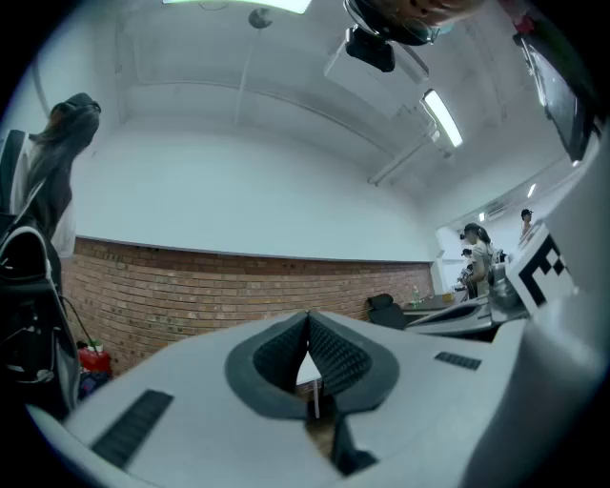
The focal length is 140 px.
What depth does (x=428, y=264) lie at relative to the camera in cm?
250.9

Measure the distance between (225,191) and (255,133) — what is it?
961mm

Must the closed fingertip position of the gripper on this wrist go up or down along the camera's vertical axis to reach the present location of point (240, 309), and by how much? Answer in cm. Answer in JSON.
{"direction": "down", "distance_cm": 44.1}

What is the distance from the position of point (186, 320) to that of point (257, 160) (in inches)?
60.78

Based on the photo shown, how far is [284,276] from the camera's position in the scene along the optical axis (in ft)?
3.939

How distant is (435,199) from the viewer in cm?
250.6

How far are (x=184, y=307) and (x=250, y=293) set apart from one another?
50.5cm

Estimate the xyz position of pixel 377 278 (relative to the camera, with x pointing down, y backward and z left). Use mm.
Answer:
(446, -1677, -900)

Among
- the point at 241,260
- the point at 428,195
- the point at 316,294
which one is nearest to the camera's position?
the point at 241,260

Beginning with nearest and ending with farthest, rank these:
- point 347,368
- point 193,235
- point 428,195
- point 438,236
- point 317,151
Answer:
point 347,368, point 193,235, point 317,151, point 438,236, point 428,195

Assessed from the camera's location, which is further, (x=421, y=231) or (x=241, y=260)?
(x=421, y=231)

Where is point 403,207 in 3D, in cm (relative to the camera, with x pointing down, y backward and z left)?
(-69.6, -241.7, -186.6)

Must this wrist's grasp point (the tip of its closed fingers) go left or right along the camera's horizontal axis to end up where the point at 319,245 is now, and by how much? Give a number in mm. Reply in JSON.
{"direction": "right", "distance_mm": 113}

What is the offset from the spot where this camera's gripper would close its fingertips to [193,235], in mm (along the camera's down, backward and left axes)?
(-107, -756, 802)

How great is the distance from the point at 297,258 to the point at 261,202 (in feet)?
1.884

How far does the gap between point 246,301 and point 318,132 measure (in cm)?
213.5

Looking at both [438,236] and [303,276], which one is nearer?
[303,276]

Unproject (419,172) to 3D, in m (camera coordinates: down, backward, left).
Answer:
(-1.430, -2.297, -2.295)

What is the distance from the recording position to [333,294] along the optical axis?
1.340m

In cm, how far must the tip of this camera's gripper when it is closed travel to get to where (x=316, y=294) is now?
123.4

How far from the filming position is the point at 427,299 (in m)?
1.917

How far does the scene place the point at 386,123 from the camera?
1533mm

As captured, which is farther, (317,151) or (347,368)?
(317,151)

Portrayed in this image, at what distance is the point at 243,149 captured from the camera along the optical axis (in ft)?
4.227

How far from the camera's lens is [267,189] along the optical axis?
1.249m

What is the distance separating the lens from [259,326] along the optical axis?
0.082 m

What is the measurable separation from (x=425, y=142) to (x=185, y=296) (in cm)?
325.6
